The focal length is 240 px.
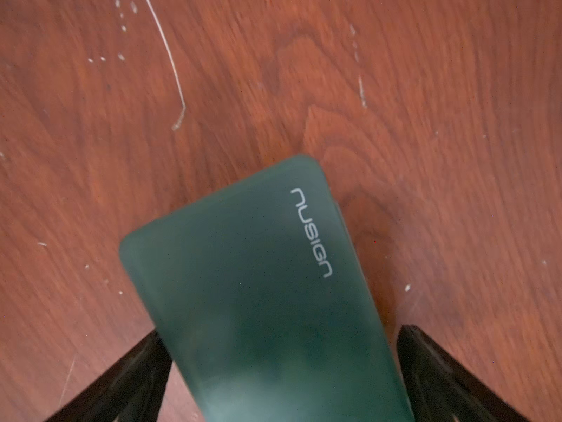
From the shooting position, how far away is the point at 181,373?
78 millimetres

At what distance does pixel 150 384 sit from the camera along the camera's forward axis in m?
0.085

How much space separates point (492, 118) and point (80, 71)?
16.1 cm

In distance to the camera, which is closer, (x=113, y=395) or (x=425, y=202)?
(x=113, y=395)

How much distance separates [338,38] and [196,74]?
55 mm

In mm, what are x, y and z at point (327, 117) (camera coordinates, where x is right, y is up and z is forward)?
(18, 34, 92)

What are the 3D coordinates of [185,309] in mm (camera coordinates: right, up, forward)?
(-29, -28, 73)

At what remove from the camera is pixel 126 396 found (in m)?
0.072

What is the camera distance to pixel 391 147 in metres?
0.092

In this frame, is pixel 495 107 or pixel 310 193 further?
pixel 495 107

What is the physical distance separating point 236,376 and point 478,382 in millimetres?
70

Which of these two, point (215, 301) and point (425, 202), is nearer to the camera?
point (215, 301)

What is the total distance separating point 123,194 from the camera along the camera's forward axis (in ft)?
0.329

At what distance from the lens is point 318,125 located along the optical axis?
9.2 cm

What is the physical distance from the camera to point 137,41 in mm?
90

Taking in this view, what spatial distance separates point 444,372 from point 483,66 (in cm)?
10.1

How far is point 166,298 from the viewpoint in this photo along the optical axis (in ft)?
0.239
